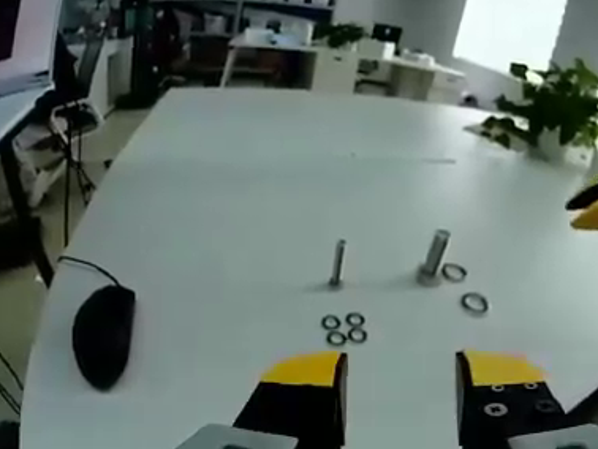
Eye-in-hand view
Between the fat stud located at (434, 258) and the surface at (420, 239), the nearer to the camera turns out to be the fat stud located at (434, 258).
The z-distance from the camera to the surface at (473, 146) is 83.8 cm.
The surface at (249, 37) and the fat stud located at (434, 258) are 332.7 cm apart.
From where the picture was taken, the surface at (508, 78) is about 280.2 cm away.
